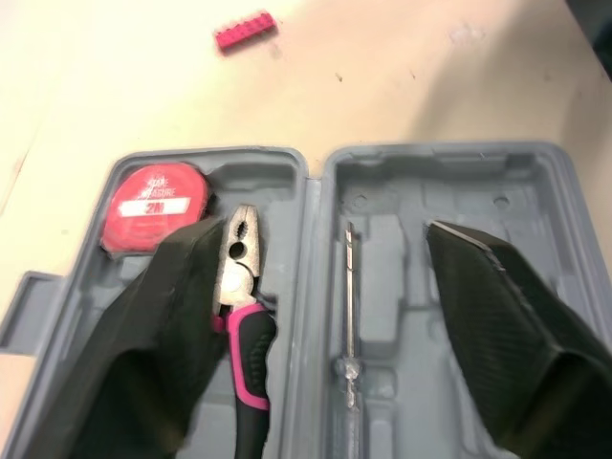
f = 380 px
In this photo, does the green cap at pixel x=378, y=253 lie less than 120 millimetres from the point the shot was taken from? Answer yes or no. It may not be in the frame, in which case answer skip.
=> skip
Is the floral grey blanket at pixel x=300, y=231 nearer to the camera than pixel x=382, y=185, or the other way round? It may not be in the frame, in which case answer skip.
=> skip
How far away does pixel x=271, y=434 sit from the point where this was shot? Write numbers in words.
=> One hundred forty-six millimetres.
Is a slim screwdriver visible? Answer yes or no.
=> Yes.
